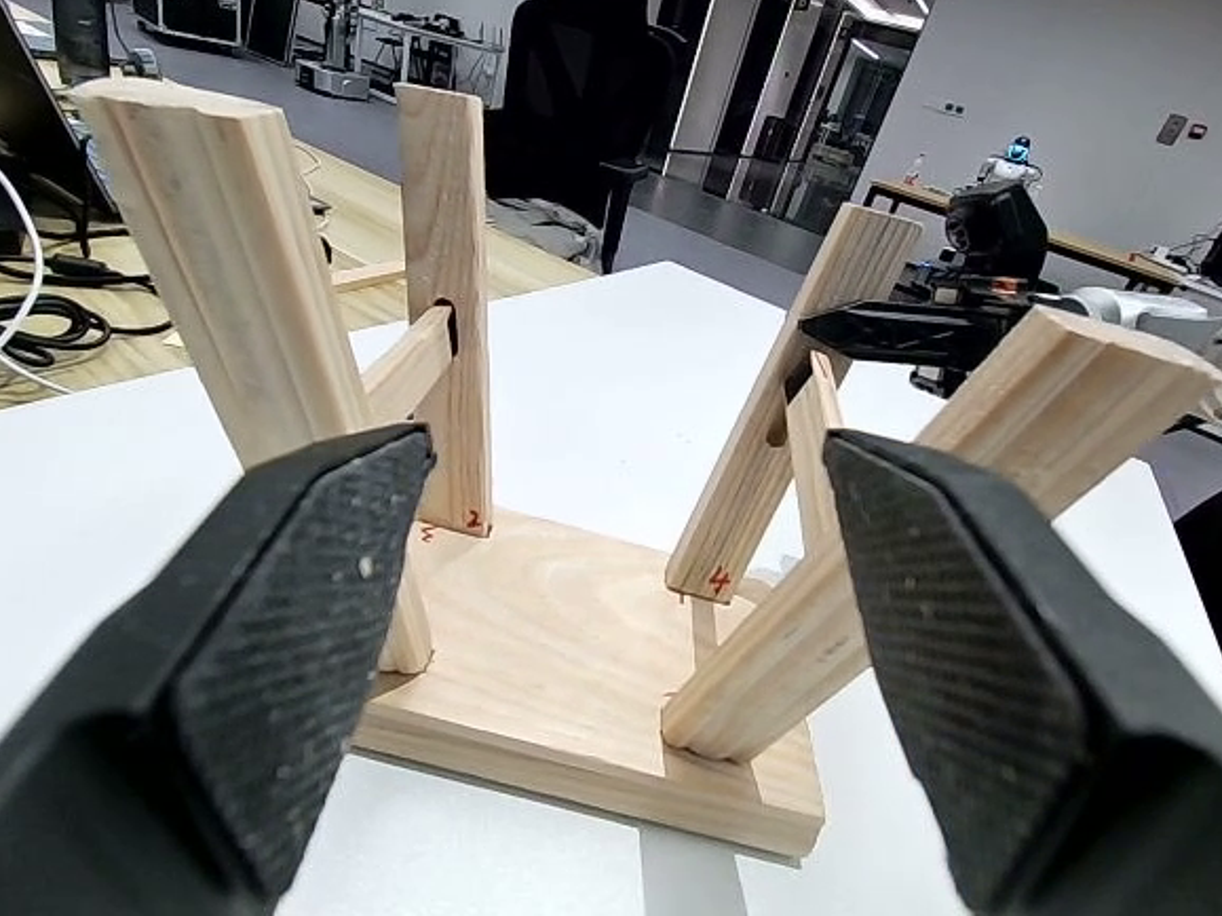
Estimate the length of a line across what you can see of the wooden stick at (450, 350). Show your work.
Actual span: about 17.9 cm
Endpoints: (439, 92), (459, 530)
Span in pixels = sqrt((459 - 439)^2 + (530 - 92)^2) = 438 px
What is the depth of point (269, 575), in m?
0.060
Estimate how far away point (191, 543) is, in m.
0.062
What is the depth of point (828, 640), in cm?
17.7
